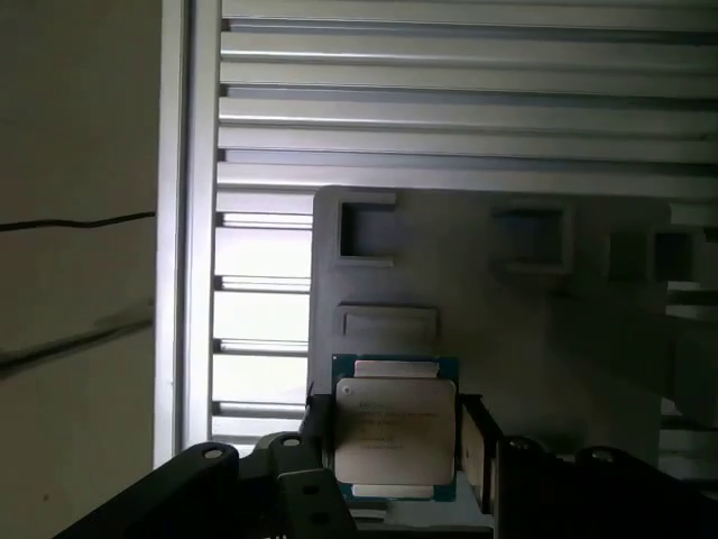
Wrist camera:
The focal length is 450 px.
Query: Let me check the distance from the cpu located at [395, 431] to the surface at [594, 253]. Report lengths in centimeters.
Result: I'd say 18.5 cm.
Query: Need to know the nearer one: the cpu located at [395, 431] or the surface at [449, 519].
Result: The cpu located at [395, 431] is closer to the camera.
Query: What is the direct line distance between the surface at [440, 289] and the surface at [100, 272]? Report lengths in centimeters.
Result: About 106.3 cm.
